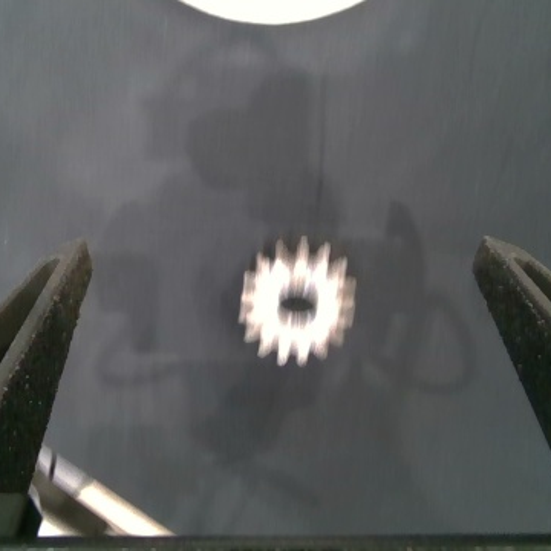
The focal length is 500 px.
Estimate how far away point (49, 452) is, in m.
0.23
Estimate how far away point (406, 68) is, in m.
0.17
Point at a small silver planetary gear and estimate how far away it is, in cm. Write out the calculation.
Position in the image: (299, 290)
Edge pixels: (242, 298), (352, 305)
Size in the image = sqrt((352 - 242)^2 + (305 - 298)^2) = 110 px
Real size ≈ 4.5 cm
Depth = focal length * real size / size in the image = 500 * 4.5 / 110 = 20.5 cm
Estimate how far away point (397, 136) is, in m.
0.18
